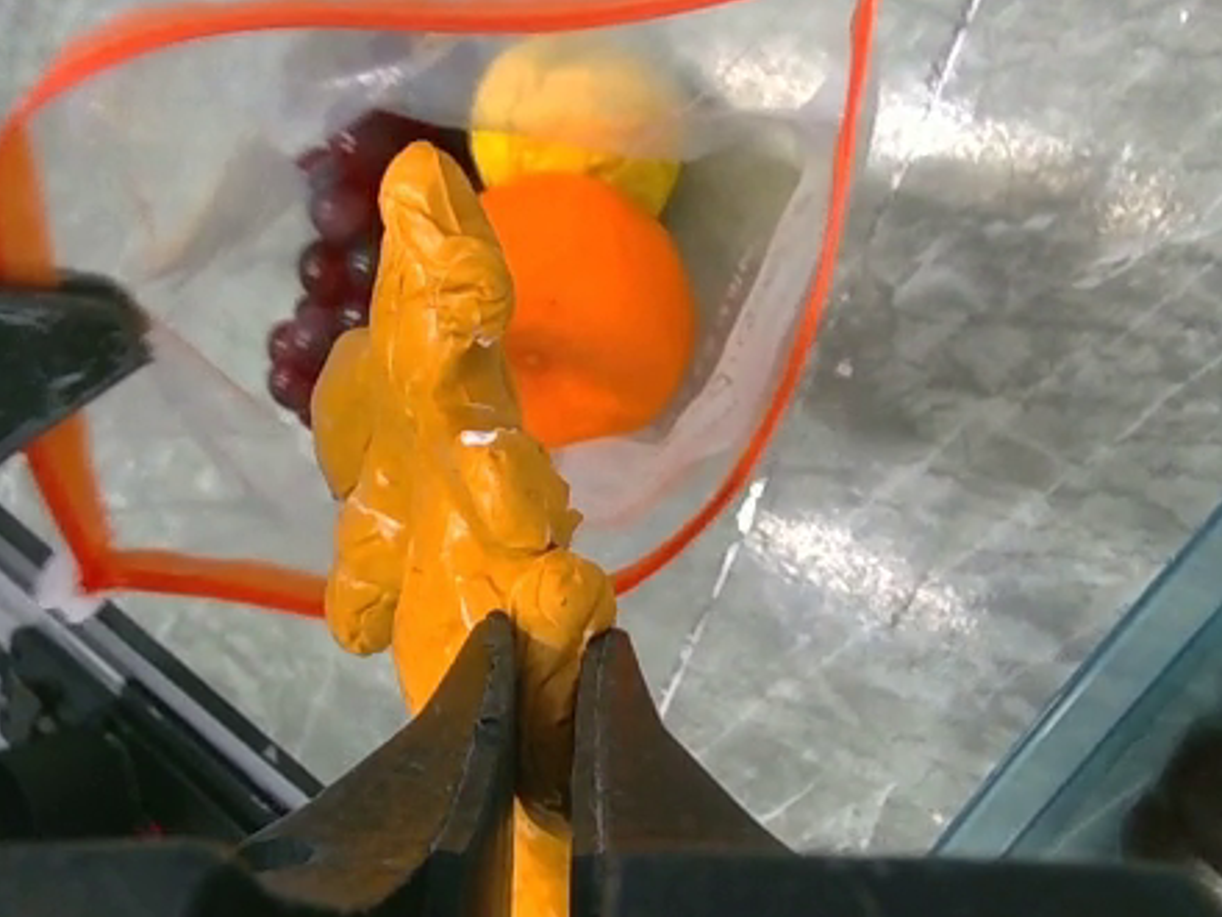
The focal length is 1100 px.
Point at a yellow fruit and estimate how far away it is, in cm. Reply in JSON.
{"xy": [567, 101], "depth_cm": 30.2}
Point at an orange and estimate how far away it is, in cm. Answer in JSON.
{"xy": [601, 340], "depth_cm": 29.1}
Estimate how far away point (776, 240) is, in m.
0.331
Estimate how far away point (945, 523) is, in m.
0.314
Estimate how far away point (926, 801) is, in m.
0.326
